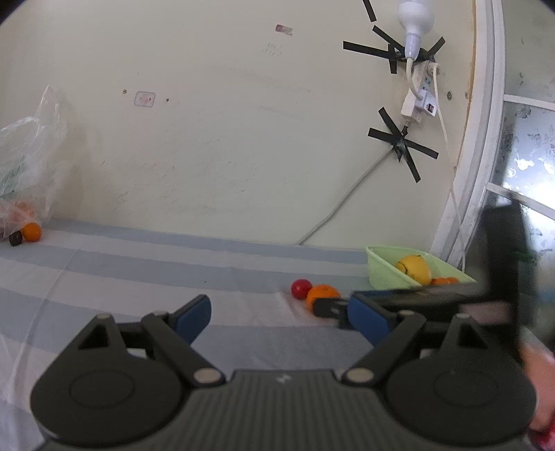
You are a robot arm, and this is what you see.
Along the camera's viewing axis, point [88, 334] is 2.7 inches out.
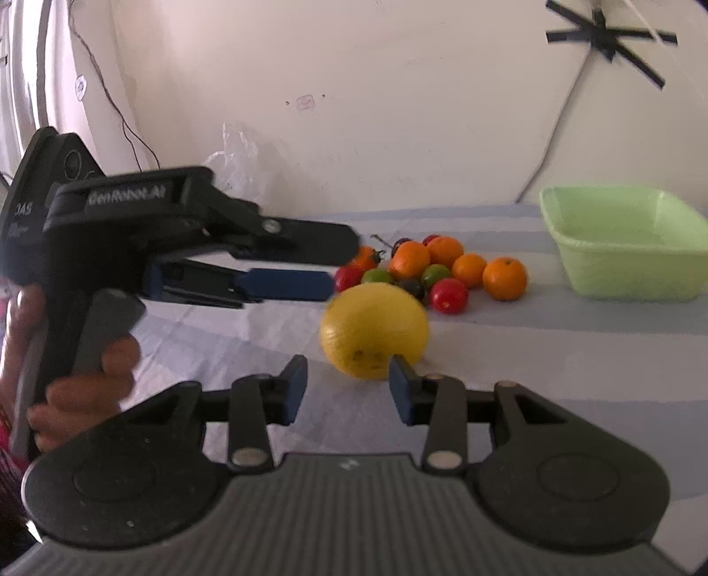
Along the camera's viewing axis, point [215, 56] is 20.9 inches out.
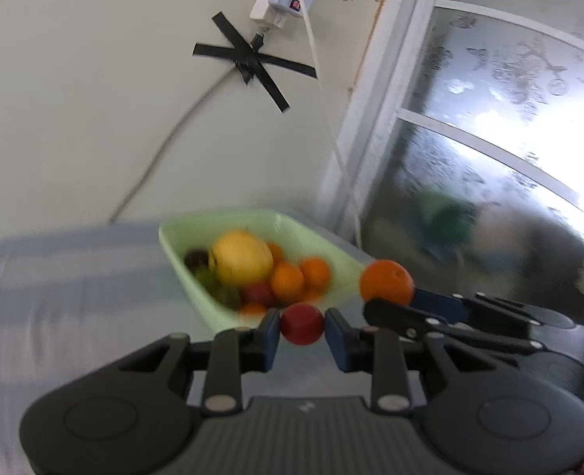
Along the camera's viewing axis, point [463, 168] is 17.6 inches out.
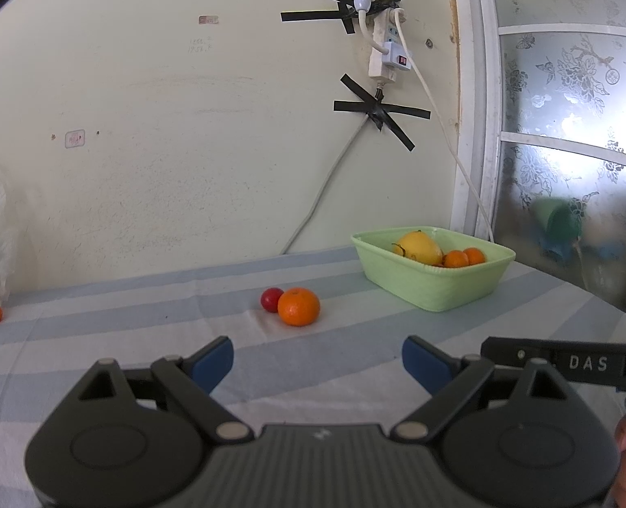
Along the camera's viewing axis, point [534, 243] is 21.1 inches out.
